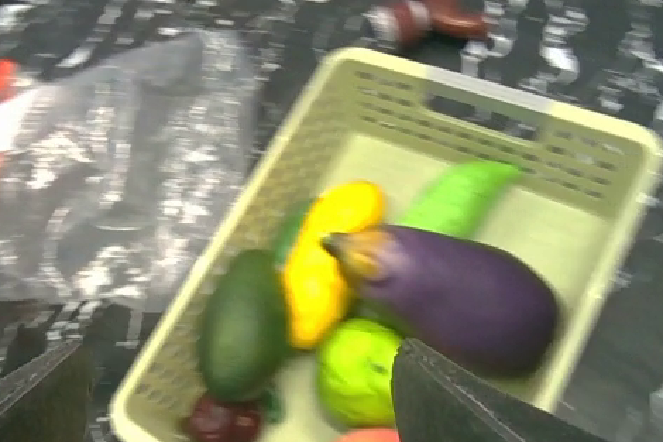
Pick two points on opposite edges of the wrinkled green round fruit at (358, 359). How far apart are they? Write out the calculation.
True span ≈ 6.2 cm
Edges: (353, 427), (362, 320)
Apparent span = √((362 − 353)² + (427 − 320)²) = 107 px
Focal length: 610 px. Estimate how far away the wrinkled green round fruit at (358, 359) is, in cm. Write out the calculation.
Depth = focal length × true span / apparent span = 610 × 6.2 / 107 = 35.3 cm
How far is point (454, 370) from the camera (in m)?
0.120
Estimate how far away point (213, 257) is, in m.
0.382
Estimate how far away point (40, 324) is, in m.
0.496
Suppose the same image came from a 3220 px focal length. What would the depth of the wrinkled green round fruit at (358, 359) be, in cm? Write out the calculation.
Depth = focal length × true span / apparent span = 3220 × 6.2 / 107 = 186.6 cm
